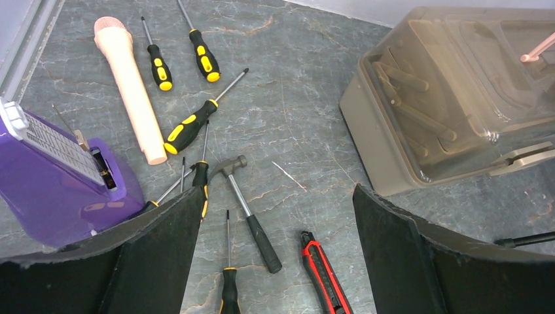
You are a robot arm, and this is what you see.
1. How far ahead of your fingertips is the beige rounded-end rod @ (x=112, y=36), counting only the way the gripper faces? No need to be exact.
Around 0.31 meters.
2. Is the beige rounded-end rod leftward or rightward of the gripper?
Left.
